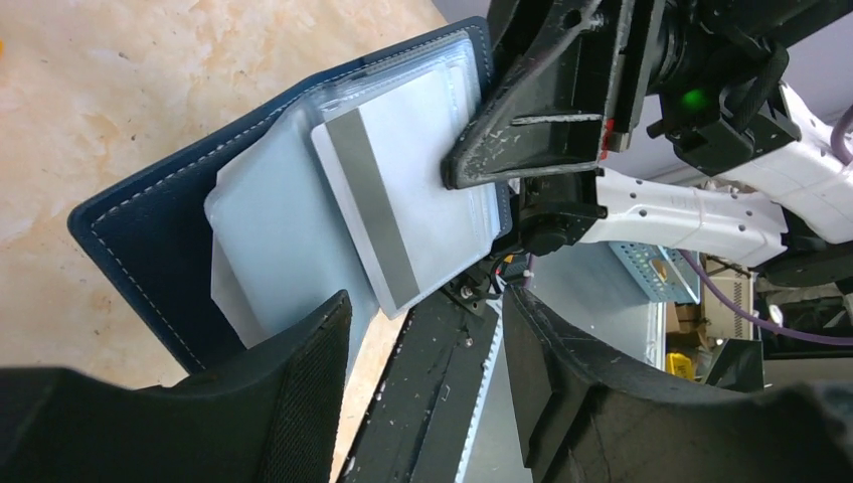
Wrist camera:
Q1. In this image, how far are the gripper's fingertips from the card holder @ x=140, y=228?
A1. 87 mm

